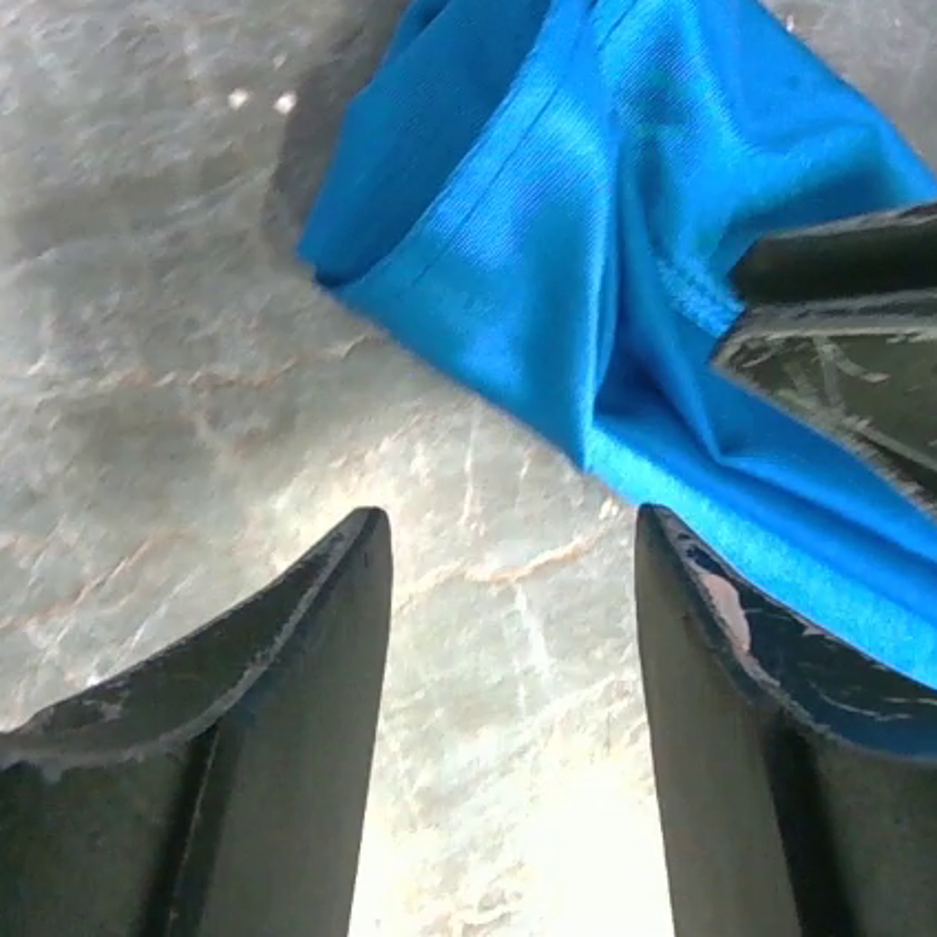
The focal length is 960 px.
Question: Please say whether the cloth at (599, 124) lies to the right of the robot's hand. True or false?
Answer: True

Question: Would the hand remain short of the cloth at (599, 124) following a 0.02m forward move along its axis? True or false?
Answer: True

